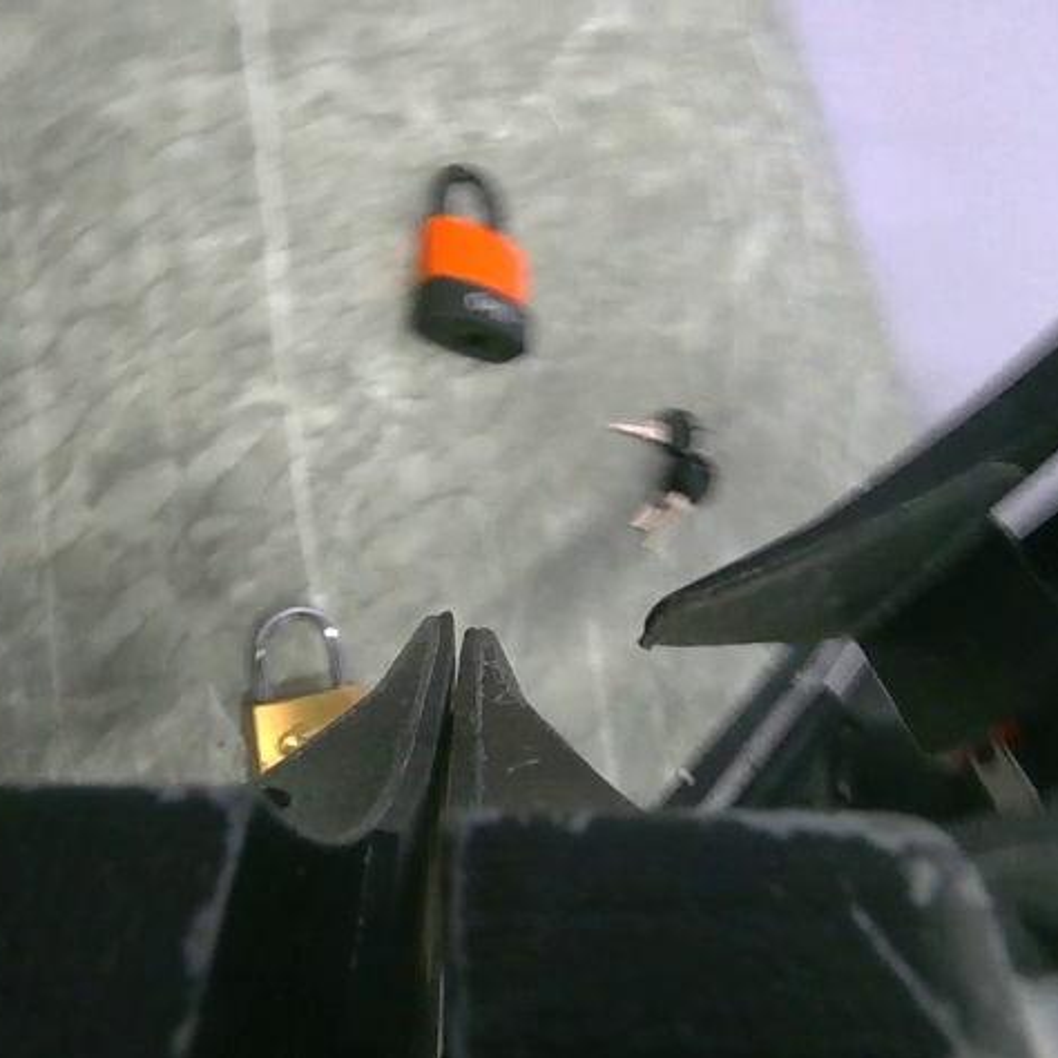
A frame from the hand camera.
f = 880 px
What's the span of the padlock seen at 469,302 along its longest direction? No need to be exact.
74 millimeters.

